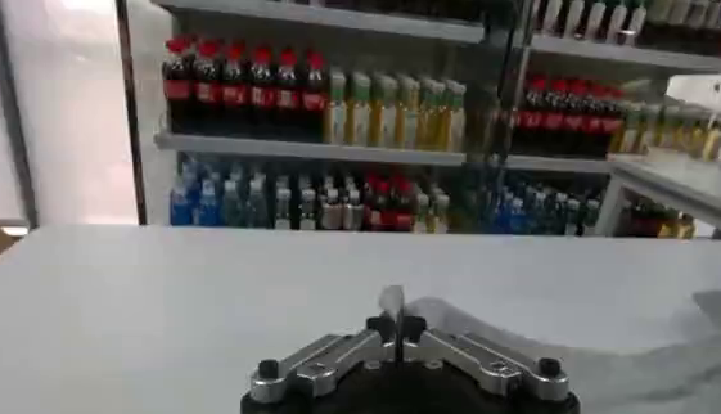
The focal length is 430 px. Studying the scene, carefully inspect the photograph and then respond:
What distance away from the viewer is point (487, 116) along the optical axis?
3.901 ft

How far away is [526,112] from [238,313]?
1.209 meters

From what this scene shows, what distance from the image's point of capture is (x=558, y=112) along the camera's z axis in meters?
1.338

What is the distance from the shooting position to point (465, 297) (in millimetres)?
408

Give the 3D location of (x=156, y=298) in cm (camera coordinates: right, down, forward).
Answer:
(-17.3, 7.8, 36.0)

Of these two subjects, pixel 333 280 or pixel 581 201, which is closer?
pixel 333 280

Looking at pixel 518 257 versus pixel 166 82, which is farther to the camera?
pixel 166 82

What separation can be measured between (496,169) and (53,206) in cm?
176.0

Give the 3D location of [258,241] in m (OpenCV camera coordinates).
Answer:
(-0.114, 0.039, 0.479)

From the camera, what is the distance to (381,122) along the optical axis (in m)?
1.244

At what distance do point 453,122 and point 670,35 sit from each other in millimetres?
786

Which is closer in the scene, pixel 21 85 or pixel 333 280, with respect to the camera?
pixel 333 280

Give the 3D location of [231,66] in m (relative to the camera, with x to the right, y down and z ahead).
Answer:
(-0.341, -0.373, 1.142)

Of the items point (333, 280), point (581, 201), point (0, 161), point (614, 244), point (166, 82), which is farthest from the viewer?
point (0, 161)

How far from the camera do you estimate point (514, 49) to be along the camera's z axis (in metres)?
1.083

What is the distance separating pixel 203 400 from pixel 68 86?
5.863 feet

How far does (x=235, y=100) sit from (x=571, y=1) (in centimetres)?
101.6

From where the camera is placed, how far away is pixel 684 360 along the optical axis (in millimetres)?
318

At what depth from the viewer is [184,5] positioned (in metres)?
1.072

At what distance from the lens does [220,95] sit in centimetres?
115.4

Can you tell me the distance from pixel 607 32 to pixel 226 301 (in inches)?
56.37

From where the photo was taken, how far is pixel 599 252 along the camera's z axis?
0.540 metres

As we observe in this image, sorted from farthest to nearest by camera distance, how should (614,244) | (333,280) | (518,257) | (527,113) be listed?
(527,113) → (614,244) → (518,257) → (333,280)
